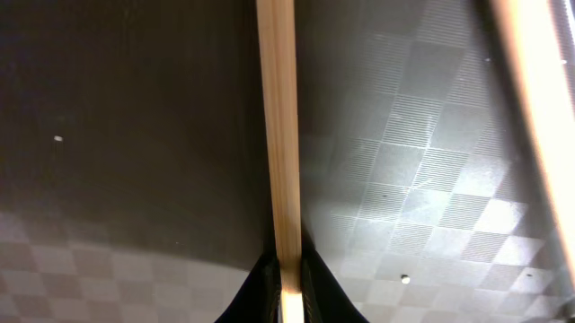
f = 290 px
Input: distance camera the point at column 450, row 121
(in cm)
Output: 7.3 centimetres.
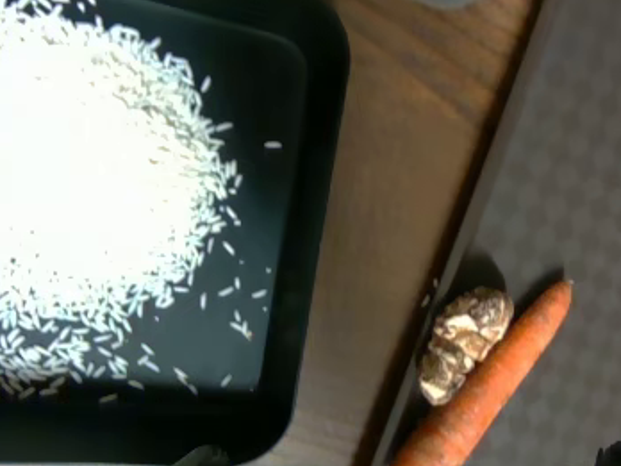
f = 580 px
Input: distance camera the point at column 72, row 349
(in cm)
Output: 25.6 centimetres.
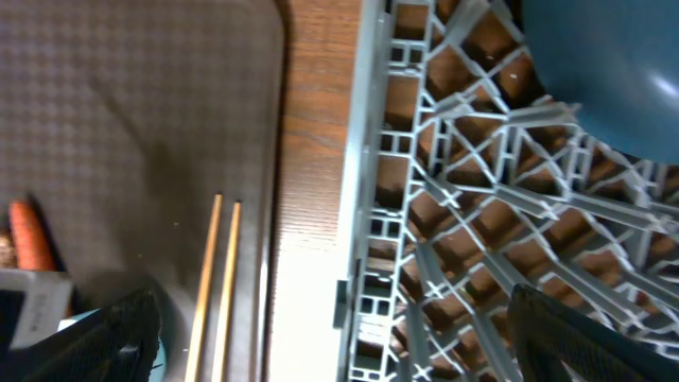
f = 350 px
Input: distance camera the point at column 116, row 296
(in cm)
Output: 33.4 centimetres.
